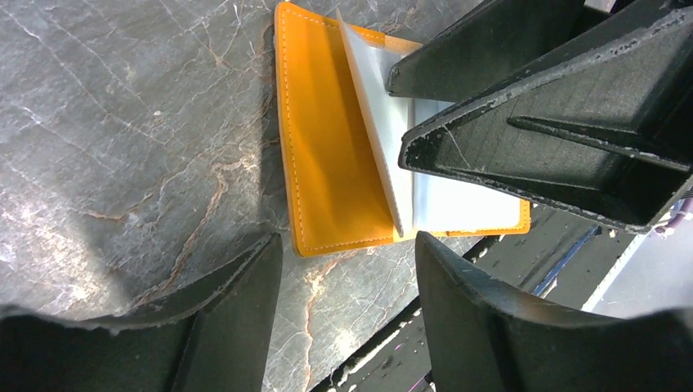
1. How much distance separates the camera from pixel (171, 159)? Use m. A rough figure will do. Answer in a sentence.
The depth of pixel (171, 159) is 0.13 m.
2. Tell me by how much pixel (319, 357) is farther from the camera than pixel (573, 98). Use m. A rough figure will do. Answer in a sentence.
The distance from the camera to pixel (319, 357) exceeds that to pixel (573, 98) by 0.07 m.
3. Which lies at the greater depth: pixel (158, 180) or pixel (246, 296)? Answer in a sentence.
From the camera's viewpoint, the farther of pixel (158, 180) and pixel (246, 296) is pixel (158, 180).
4. How far off is pixel (393, 208) from whoever took this picture? Use m. A rough figure will do. Answer in a sentence.
The depth at pixel (393, 208) is 0.18 m.
5. Find the distance between pixel (631, 265) and the camera. Use m. A rough figure will do. Answer in a sentence.
In this image, the depth of pixel (631, 265) is roughly 0.35 m.
